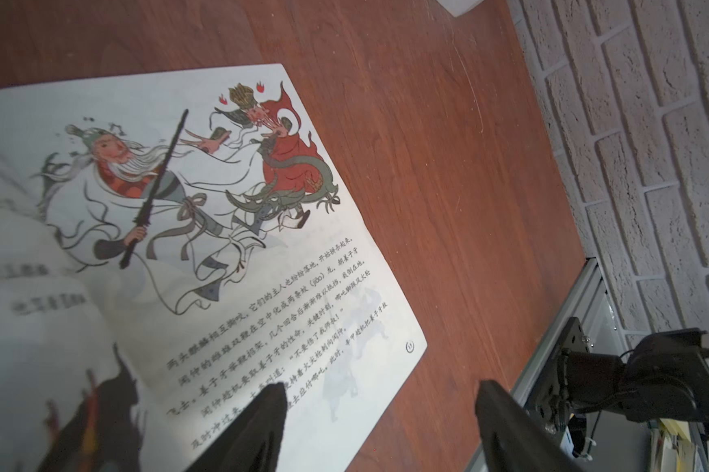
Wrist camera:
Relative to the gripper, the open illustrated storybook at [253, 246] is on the left.
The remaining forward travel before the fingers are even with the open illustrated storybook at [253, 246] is 7.3 centimeters.
